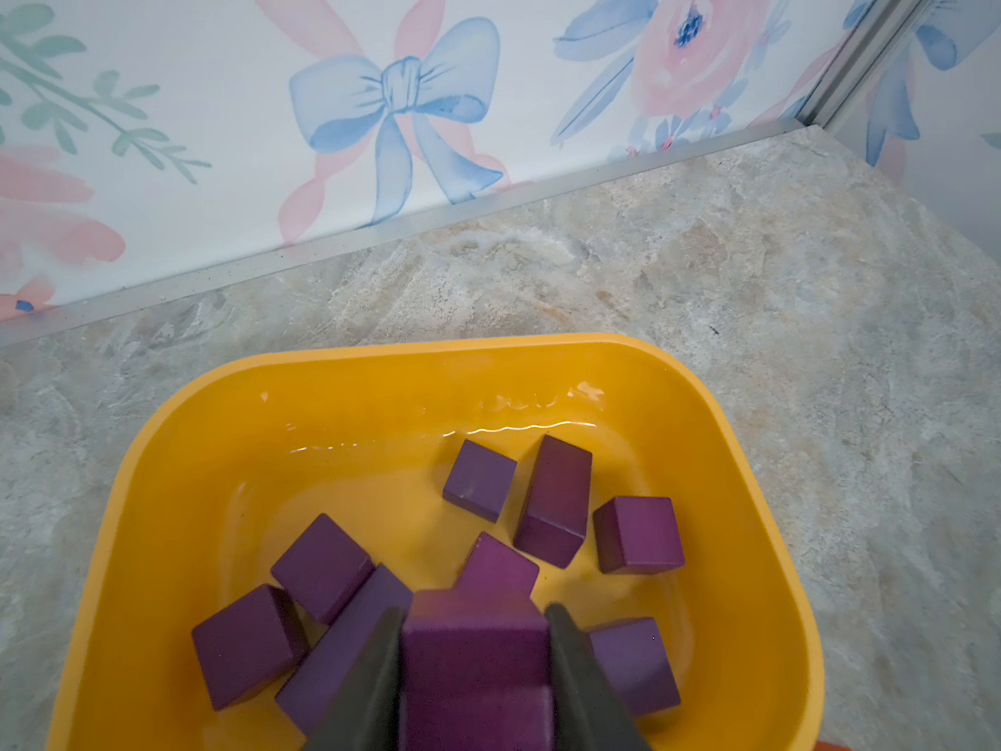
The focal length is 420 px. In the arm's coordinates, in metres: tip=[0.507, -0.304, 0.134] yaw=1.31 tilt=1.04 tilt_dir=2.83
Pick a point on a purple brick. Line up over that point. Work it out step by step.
Purple brick: pixel (475, 644)
Spot straight below the gripper: (476, 619)
Error right in the image ≈ -0.002 m
Error up in the image ≈ -0.005 m
Image right, in the arm's axes = (cos(yaw), sin(yaw)) = (cos(1.31), sin(1.31)) = (0.258, 0.966)
Image up, in the arm's axes = (-sin(yaw), cos(yaw)) = (-0.966, 0.258)
Move = error right × image right + error up × image up = -0.002 × (0.258, 0.966) + (-0.005) × (-0.966, 0.258) = (0.004, -0.003) m
New position = tip + move = (0.507, -0.304) + (0.004, -0.003) = (0.511, -0.307) m
Distance to move = √(0.004² + (-0.003)²) = 0.005 m
Lined up before moving (within 0.02 m)? 0.005 < 0.02, so yes
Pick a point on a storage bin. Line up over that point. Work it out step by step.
Storage bin: pixel (157, 494)
Spot straight below the gripper: (476, 619)
Error right in the image ≈ -0.116 m
Error up in the image ≈ 0.044 m
Image right, in the arm's axes = (cos(yaw), sin(yaw)) = (cos(1.31), sin(1.31)) = (0.258, 0.966)
Image up, in the arm's axes = (-sin(yaw), cos(yaw)) = (-0.966, 0.258)
Move = error right × image right + error up × image up = -0.116 × (0.258, 0.966) + 0.044 × (-0.966, 0.258) = (-0.072, -0.101) m
New position = tip + move = (0.507, -0.304) + (-0.072, -0.101) = (0.435, -0.405) m
Distance to move = √((-0.072)² + (-0.101)²) = 0.124 m
Lined up before moving (within 0.02 m)? 0.124 ≥ 0.02, so no
